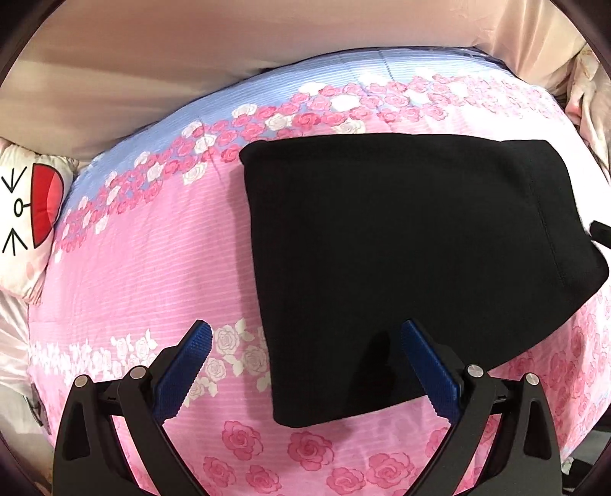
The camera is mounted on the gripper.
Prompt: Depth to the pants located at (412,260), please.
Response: Approx. 14.1 centimeters.

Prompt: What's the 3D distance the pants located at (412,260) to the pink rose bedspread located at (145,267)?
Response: Approx. 25.9 centimeters.

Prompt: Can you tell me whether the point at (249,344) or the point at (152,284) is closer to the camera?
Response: The point at (249,344).

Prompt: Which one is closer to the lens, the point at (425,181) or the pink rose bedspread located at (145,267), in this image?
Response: The point at (425,181).

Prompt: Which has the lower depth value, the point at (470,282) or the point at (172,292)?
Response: The point at (470,282).

